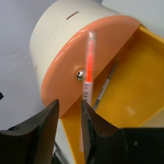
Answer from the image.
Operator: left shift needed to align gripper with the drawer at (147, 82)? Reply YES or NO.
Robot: NO.
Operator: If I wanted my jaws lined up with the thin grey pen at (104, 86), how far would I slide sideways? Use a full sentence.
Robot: Centering the tool tip on the thin grey pen at (104, 86) calls for a sideways translation of 6.9 centimetres right.
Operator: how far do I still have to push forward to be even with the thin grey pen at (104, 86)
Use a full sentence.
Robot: Moving straight along its axis, the tool tip reaches the level of the thin grey pen at (104, 86) after 11.7 centimetres.
